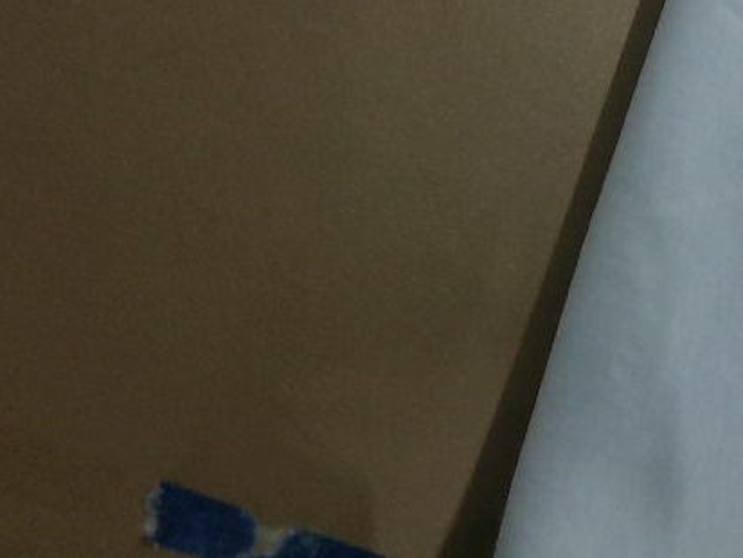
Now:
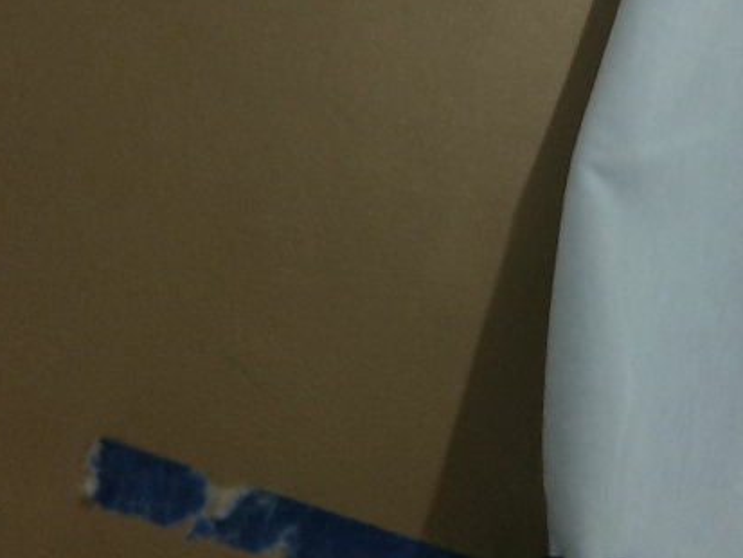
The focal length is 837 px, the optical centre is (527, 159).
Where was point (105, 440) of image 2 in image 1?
[164, 483]
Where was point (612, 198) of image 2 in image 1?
[636, 256]
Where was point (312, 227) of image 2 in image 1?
[357, 283]
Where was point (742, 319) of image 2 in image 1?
out of view
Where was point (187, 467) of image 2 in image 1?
[238, 508]
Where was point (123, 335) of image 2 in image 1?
[182, 385]
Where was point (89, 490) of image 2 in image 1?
[148, 531]
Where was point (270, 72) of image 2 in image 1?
[321, 138]
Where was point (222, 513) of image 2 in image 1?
[270, 553]
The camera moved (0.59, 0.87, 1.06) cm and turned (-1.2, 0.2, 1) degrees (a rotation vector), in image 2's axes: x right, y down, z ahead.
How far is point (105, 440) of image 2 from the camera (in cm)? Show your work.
Match in image 1: (164, 483)
Lens distortion: small
With the camera's turn undone = (164, 483) rotated by (1.2, -0.2, -1) degrees = (169, 470)
Shift in x = 169 - 105 = 64 px
Pixels from centre = 169 - 527 = -358 px
Depth = (focal length · move right - pixels from centre · move ahead) / shift = (837 · 0.59 - (-358) · 1.06) / 64 = (493.83 - (-379.48)) / 64 = 873.31 / 64 = 13.6 cm
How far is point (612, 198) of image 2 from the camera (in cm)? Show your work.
Match in image 1: (636, 256)
Lens distortion: small
With the camera's turn undone = (636, 256) rotated by (1.2, -0.2, -1) degrees = (634, 236)
Shift in y = 236 - 198 = 38 px
Pixels from centre = 236 - 159 = 77 px
Depth = (focal length · move down - pixels from centre · move ahead) / shift = (837 · 0.87 - 77 · 1.06) / 38 = (728.19 - 81.62) / 38 = 646.57 / 38 = 17.0 cm
